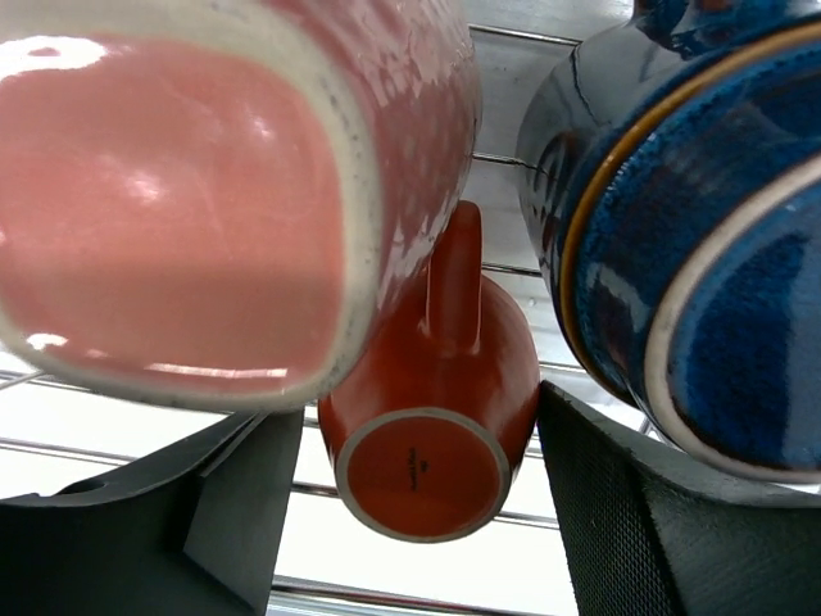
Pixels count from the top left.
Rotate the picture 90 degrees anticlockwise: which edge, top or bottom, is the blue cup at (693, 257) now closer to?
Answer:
Top.
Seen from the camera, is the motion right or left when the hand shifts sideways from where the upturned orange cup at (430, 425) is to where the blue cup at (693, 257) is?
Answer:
Right.
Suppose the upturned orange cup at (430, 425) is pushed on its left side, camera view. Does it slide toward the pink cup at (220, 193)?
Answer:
No.
